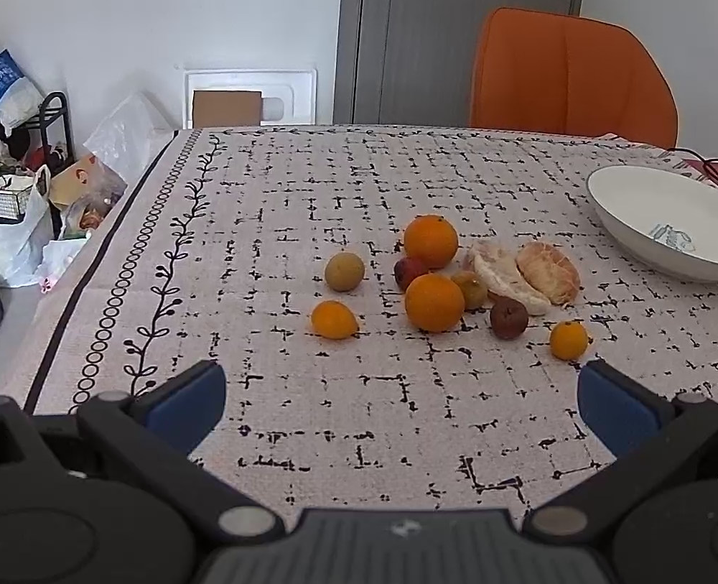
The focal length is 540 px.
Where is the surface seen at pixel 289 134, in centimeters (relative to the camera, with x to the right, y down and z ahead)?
(-8.3, -18.2, 60.8)

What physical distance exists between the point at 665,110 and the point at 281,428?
993mm

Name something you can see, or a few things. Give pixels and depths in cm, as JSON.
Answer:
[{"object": "red fruit", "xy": [411, 271], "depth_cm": 36.2}, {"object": "rack", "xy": [54, 105], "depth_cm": 160.7}, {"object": "orange chair", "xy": [572, 79], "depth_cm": 92.6}, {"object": "empty white bowl", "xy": [683, 230], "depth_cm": 46.3}]

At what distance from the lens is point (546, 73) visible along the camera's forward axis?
896mm

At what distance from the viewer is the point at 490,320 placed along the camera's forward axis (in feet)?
1.088

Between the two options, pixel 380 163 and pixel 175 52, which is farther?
pixel 175 52

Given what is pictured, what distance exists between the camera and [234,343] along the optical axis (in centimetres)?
31.2

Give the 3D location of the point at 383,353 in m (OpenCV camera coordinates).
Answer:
(0.014, 0.036, 0.315)

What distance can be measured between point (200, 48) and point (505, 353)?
5.532ft

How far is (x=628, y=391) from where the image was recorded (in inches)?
4.07

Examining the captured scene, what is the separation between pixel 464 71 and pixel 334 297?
1.653 metres

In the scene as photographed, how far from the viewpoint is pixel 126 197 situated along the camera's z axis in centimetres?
45.5

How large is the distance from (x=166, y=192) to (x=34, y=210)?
127.5cm

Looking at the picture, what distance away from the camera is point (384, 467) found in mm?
246

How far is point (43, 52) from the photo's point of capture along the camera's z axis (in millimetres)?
1542

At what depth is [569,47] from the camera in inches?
35.79

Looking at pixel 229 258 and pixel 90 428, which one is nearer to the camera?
pixel 90 428

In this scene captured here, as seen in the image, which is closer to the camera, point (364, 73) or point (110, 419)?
point (110, 419)
